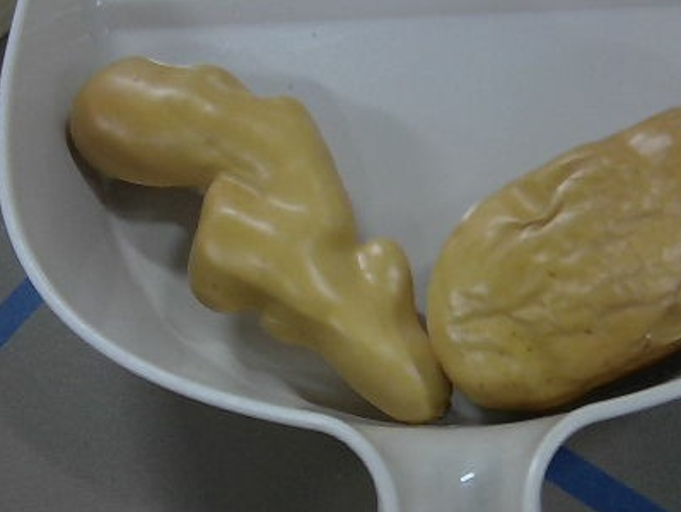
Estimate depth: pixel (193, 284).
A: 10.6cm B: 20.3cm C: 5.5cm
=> B: 20.3cm
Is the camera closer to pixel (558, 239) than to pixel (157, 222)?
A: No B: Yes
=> B: Yes
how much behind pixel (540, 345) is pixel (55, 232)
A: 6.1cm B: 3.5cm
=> B: 3.5cm
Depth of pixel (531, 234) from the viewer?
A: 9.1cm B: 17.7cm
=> B: 17.7cm
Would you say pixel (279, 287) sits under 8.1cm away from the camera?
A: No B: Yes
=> A: No
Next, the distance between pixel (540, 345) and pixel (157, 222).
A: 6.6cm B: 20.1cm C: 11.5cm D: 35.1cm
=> C: 11.5cm
